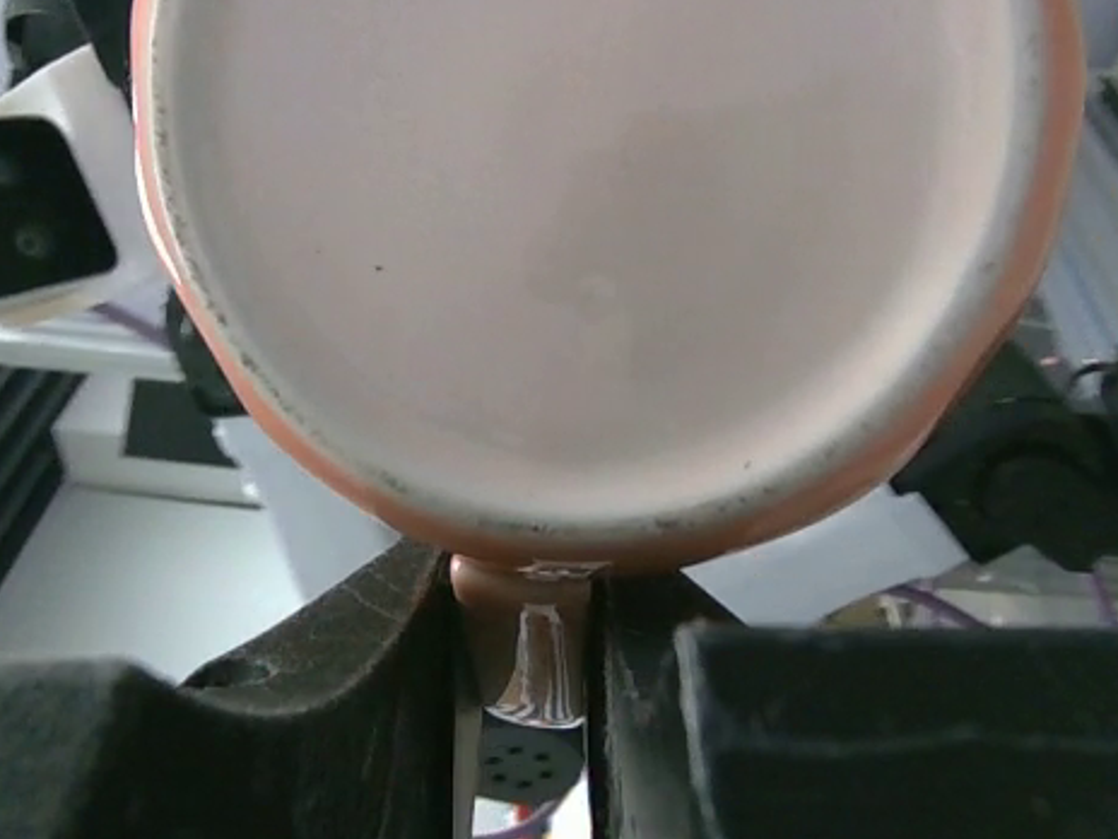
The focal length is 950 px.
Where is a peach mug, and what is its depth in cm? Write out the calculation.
Position in the image: (605, 153)
Endpoints: (165, 263), (1042, 263)
Apparent size = 1042 - 165 = 877 px
Physical size ≈ 7.2 cm
Depth = focal length · physical size / apparent size = 950 · 7.2 / 877 = 7.8 cm
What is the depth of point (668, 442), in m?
0.080
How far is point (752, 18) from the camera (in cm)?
7.3
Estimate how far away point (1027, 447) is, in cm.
36.8
